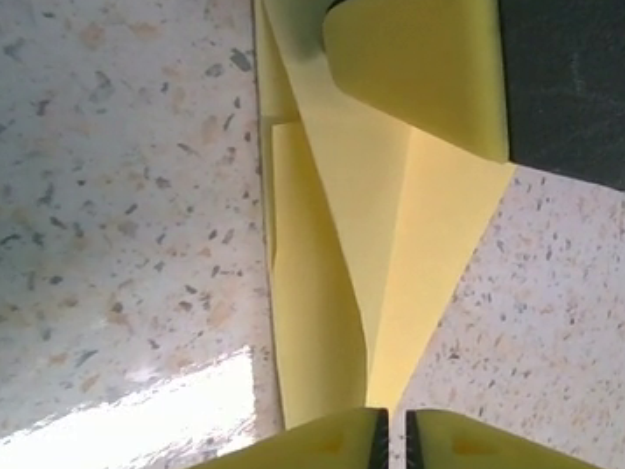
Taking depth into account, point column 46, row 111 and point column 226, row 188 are 3.5 centimeters apart.
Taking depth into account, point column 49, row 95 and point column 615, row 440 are 21.8 centimeters apart.
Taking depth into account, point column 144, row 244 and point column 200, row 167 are 1.7 centimeters apart.
